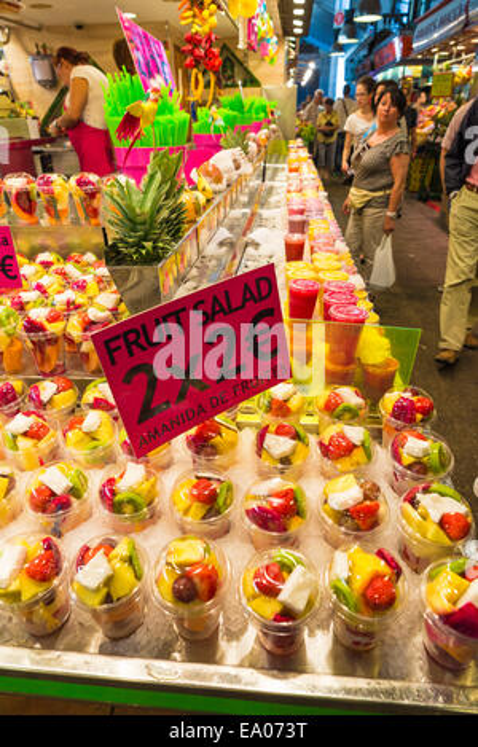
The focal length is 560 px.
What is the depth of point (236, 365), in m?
0.999
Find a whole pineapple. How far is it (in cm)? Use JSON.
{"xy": [145, 214], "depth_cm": 114.4}
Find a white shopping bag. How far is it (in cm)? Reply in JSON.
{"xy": [383, 265], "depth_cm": 334.8}
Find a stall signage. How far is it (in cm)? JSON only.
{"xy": [195, 357], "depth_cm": 94.7}
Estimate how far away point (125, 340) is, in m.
0.858
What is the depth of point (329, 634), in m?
0.883
